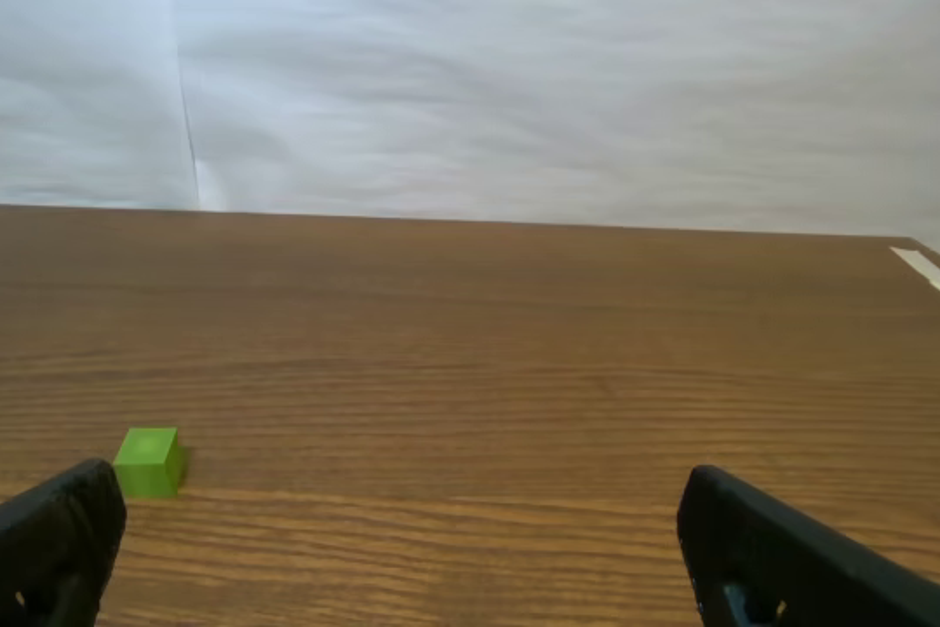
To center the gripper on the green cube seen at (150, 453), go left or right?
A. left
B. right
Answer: A
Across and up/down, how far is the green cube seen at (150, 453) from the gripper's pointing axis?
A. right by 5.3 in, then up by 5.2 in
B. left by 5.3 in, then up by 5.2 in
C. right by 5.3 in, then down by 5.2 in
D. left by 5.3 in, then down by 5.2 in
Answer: D
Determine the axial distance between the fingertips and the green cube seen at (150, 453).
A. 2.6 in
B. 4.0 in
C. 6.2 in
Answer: C
